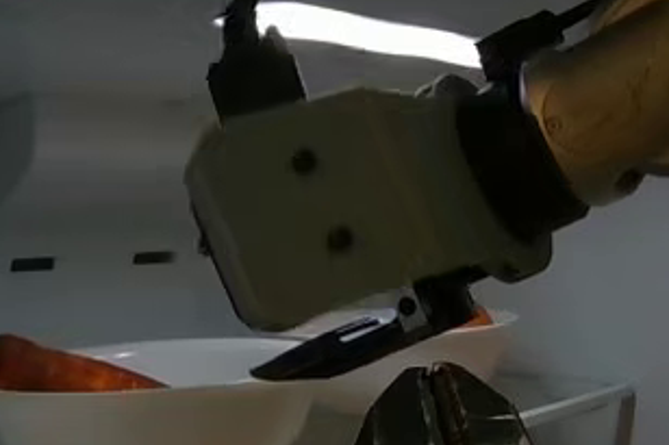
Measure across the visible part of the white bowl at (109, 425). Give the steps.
True span ≈ 12.4 cm
Opposite edges: (1, 439), (311, 400)
Span in pixels = √((311 − 1)² + (439 − 400)²) = 312 px
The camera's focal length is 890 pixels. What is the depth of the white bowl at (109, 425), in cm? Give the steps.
Depth = focal length × true span ÷ span in pixels = 890 × 12.4 ÷ 312 = 35.4 cm
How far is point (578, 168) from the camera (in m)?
0.24
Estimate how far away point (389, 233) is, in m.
0.22
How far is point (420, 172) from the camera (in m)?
0.22
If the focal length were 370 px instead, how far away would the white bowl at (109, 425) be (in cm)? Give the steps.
Depth = focal length × true span ÷ span in pixels = 370 × 12.4 ÷ 312 = 14.7 cm
